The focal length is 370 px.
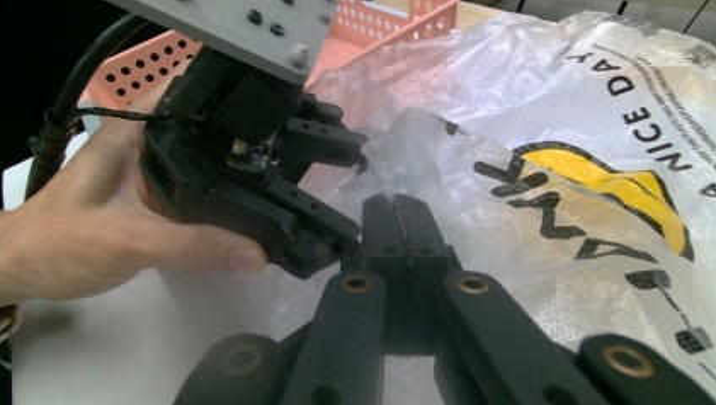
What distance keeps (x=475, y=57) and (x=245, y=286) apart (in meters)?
0.238

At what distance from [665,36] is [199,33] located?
29.6cm

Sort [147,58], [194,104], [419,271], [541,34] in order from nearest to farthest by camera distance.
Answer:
[419,271], [194,104], [541,34], [147,58]

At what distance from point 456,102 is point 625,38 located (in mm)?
117

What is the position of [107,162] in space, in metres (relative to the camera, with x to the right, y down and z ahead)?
(-0.105, -0.017, 0.155)

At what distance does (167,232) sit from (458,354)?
122mm

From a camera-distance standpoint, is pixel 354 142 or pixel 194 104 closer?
pixel 194 104

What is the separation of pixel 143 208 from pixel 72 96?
0.167ft

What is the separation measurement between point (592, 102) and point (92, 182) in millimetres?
278

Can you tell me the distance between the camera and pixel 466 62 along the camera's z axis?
0.922 feet

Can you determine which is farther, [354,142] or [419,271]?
[354,142]

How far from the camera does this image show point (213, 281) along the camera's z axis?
0.263m

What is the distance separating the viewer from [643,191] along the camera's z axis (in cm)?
21.4

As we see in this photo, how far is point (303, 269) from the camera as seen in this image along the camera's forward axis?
0.158 m

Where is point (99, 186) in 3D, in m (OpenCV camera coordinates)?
(-0.107, -0.007, 0.152)

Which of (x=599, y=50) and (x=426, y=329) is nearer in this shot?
(x=426, y=329)

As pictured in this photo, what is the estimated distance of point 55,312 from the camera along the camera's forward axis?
27.6 centimetres

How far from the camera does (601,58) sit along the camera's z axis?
242 millimetres

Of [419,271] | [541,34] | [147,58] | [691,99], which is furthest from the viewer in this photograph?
[147,58]

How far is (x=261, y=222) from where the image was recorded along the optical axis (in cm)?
14.6

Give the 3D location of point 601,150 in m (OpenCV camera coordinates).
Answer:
(0.154, -0.033, 0.232)

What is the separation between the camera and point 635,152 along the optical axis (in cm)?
23.0

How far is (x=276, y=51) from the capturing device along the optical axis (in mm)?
111
